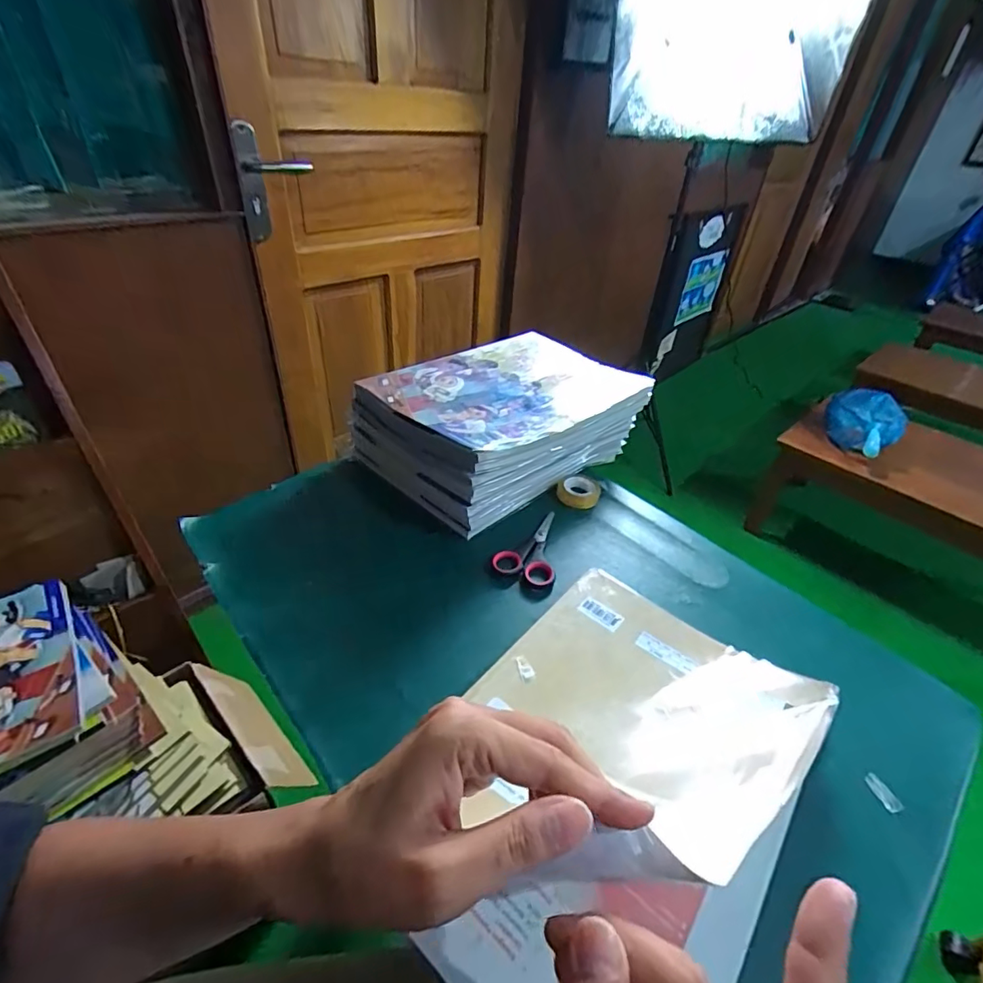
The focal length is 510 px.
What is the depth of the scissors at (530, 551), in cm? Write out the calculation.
Opposite edges: (548, 513), (547, 589)
Physical size across the view ≈ 7.7 cm
Size in pixels = √((548 - 547)² + (589 - 513)²) = 76 px
Depth = focal length × physical size / size in pixels = 510 × 7.7 / 76 = 51.7 cm
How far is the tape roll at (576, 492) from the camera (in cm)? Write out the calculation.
Opposite edges: (555, 492), (601, 492)
Physical size across the view ≈ 5.2 cm
Size in pixels = 601 - 555 = 46 px
Depth = focal length × physical size / size in pixels = 510 × 5.2 / 46 = 57.7 cm
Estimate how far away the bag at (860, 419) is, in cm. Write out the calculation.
Opposite edges: (823, 422), (908, 422)
Physical size across the view ≈ 23.0 cm
Size in pixels = 908 - 823 = 85 px
Depth = focal length × physical size / size in pixels = 510 × 23.0 / 85 = 138.0 cm
